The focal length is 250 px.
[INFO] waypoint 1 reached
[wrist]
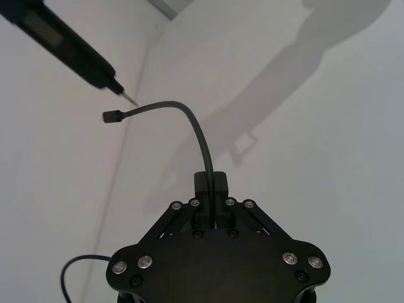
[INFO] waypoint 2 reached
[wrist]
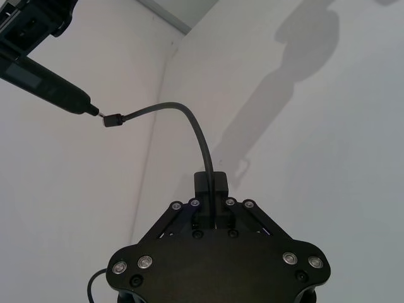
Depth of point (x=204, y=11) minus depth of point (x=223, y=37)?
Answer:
~27.9 cm
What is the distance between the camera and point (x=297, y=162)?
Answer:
~29.9 cm
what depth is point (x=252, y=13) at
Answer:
~53.6 cm
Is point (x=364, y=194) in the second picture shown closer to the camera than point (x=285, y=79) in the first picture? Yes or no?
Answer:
yes
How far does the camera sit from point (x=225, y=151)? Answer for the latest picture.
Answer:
~41.9 cm
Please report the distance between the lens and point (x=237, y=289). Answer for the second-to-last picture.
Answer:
~9.3 cm
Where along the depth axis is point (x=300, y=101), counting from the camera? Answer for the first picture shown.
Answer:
~31.1 cm
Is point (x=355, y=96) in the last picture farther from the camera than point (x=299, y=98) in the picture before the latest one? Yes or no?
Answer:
no
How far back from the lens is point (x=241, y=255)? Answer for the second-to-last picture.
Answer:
~10.6 cm
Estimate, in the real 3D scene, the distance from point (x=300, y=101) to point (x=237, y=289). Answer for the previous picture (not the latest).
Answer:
~27.0 cm
